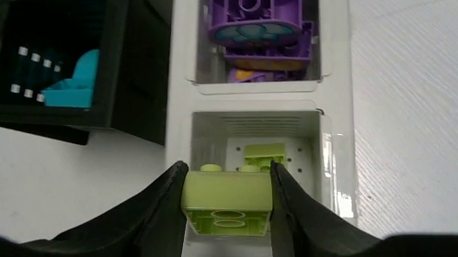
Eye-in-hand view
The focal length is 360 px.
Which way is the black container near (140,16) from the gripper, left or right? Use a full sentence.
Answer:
Relative to the end effector, the black container near (140,16) falls on the left.
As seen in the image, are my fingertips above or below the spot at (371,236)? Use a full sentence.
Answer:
In the image, the fingertips are above the spot at (371,236).
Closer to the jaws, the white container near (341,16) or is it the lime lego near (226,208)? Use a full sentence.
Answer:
Of the lime lego near (226,208) and the white container near (341,16), the fingertips are closer to the lime lego.
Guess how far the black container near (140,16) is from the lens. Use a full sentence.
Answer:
Seen from the camera, the black container near (140,16) lies at a depth of 24.8 cm.
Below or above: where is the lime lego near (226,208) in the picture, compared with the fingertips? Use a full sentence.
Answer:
In the picture, the lime lego near (226,208) is below the fingertips.
